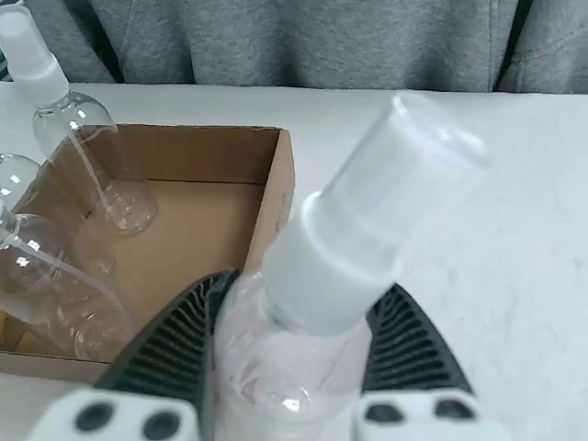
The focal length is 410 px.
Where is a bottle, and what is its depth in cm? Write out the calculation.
Location: (72, 123)
Endpoints: (39, 143), (95, 100)
Apparent size = √((95 - 39)² + (143 - 100)²) = 71 px
Physical size ≈ 4.1 cm
Depth = focal length × physical size / apparent size = 410 × 4.1 / 71 = 23.7 cm
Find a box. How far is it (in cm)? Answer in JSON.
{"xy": [221, 181], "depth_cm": 32.9}
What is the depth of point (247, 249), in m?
0.289
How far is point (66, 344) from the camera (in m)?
0.245
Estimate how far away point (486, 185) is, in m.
0.306
